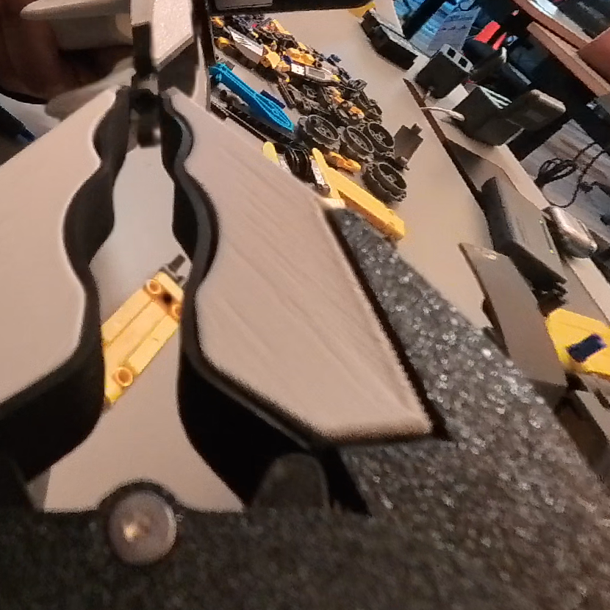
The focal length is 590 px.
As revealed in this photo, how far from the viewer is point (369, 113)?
572 mm

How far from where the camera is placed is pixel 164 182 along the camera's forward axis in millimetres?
330

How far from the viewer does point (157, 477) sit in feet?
0.768

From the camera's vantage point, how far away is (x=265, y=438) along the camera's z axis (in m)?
0.076

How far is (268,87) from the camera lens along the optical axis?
0.501 meters

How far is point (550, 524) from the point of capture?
71 mm

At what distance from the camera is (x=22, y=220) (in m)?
0.084

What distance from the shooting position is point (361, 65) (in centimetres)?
70.7
